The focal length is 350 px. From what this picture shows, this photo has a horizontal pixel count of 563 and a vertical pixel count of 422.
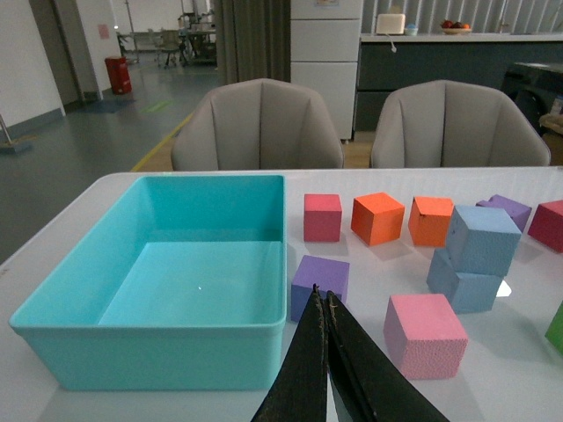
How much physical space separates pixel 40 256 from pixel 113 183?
0.911 ft

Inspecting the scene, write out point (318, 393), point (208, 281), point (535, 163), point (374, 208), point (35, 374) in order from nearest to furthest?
point (318, 393) → point (35, 374) → point (208, 281) → point (374, 208) → point (535, 163)

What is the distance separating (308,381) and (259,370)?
0.28 meters

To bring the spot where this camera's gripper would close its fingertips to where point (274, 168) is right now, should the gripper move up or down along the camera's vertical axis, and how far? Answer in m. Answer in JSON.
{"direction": "up", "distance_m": 0.161}

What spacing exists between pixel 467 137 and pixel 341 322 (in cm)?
107.7

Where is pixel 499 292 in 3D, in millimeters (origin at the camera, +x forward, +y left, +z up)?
(472, -295, -103)

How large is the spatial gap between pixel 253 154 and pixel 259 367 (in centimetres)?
76.9

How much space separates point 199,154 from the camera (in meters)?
0.95

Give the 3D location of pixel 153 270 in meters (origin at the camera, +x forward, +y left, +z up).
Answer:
(0.514, 0.188, -0.079)

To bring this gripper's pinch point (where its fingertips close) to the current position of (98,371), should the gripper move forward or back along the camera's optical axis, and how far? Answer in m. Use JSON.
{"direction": "forward", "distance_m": 0.221}

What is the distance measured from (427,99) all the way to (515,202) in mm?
542

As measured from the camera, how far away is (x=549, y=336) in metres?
0.40

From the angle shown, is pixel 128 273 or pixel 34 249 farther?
pixel 34 249

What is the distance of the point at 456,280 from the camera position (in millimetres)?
412

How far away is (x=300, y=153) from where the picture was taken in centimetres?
98.9

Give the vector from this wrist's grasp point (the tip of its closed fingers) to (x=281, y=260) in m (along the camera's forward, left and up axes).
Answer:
(0.427, 0.010, -0.045)

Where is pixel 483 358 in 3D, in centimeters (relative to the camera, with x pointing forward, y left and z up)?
(38.1, -22.1, -15.6)

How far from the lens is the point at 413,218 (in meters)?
0.57

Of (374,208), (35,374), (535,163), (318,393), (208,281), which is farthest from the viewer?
(535,163)

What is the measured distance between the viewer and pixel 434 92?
1.01 meters

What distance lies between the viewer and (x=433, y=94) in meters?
1.01

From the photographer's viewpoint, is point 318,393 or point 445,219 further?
point 445,219

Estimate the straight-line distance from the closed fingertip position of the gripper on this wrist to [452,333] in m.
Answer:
0.29

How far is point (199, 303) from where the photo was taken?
455 mm

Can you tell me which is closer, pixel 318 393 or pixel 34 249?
pixel 318 393

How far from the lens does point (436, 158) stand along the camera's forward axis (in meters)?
1.02

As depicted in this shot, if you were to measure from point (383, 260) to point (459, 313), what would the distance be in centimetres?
13.1
